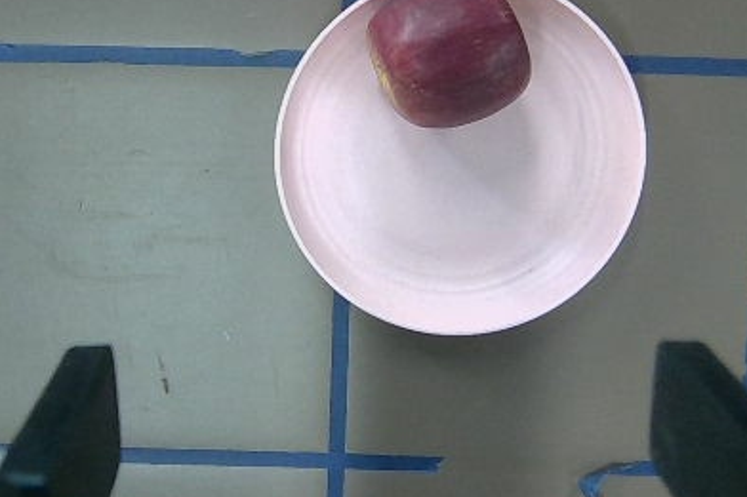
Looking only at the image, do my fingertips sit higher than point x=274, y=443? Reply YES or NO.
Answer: YES
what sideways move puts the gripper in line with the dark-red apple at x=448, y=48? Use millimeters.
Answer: right 43
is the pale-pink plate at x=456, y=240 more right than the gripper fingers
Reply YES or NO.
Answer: YES
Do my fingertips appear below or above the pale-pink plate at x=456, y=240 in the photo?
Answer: below
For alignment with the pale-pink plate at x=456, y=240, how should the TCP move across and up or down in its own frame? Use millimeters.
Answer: right 59, then down 82
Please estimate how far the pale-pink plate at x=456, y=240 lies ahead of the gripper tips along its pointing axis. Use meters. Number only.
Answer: 0.336
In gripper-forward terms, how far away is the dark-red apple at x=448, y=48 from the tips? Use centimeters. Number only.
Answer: 27.0
